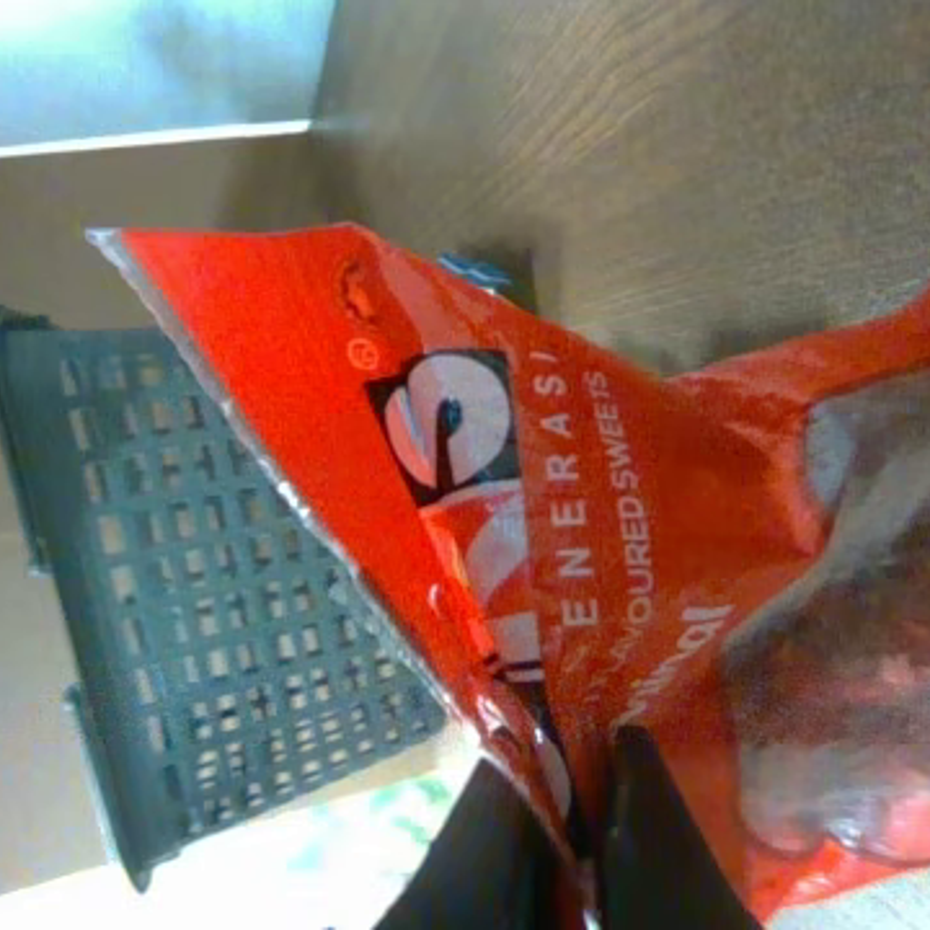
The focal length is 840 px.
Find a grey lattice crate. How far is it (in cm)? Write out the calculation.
Pixel: (246, 698)
Edge pixels: (32, 318), (286, 797)
Size in pixels = sqrt((286 - 32)**2 + (797 - 318)**2) = 542 px
Physical size ~ 37.9 cm
Distance from the camera = focal length * physical size / size in pixels = 840 * 37.9 / 542 = 58.7 cm
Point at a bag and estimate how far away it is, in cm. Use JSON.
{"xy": [660, 595], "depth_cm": 9.1}
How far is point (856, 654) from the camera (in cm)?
12.3
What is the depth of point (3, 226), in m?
0.801
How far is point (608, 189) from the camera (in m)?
0.301
